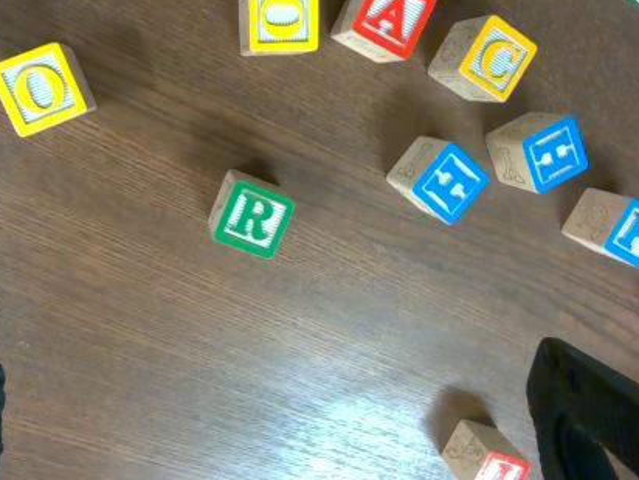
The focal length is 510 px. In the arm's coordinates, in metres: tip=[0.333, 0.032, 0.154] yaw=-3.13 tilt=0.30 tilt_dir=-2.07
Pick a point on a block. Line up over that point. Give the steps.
Block: at (41, 84)
Where the gripper would land: (199, 205)
Offset right in the picture: about -0.065 m
Offset up in the picture: about 0.058 m
Picture right, in the arm's axes = (cos(yaw), sin(yaw)) = (cos(-3.13), sin(-3.13)) = (-1.000, -0.012)
Picture up, in the arm's axes = (-sin(yaw), cos(yaw)) = (0.012, -1.000)
Move = offset right * picture right + offset up * picture up = -0.065 * (-1.000, -0.012) + 0.058 * (0.012, -1.000) = (0.066, -0.057) m
Goal = tip + move = (0.333, 0.032) + (0.066, -0.057) = (0.399, -0.025) m
Distance to move = sqrt(0.066^2 + (-0.057)^2) = 0.087 m
Lined up already (within 0.02 m)? 0.087 >= 0.02, so no
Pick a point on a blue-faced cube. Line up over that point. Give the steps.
Blue-faced cube: at (537, 151)
Where the gripper would land: (199, 205)
Offset right in the picture: about 0.162 m
Offset up in the picture: about 0.029 m
Picture right, in the arm's axes = (cos(yaw), sin(yaw)) = (cos(-3.13), sin(-3.13)) = (-1.000, -0.012)
Picture up, in the arm's axes = (-sin(yaw), cos(yaw)) = (0.012, -1.000)
Move = offset right * picture right + offset up * picture up = 0.162 * (-1.000, -0.012) + 0.029 * (0.012, -1.000) = (-0.162, -0.031) m
Goal = tip + move = (0.333, 0.032) + (-0.162, -0.031) = (0.171, 0.001) m
Distance to move = sqrt((-0.162)^2 + (-0.031)^2) = 0.165 m
Lined up already (within 0.02 m)? 0.165 >= 0.02, so no
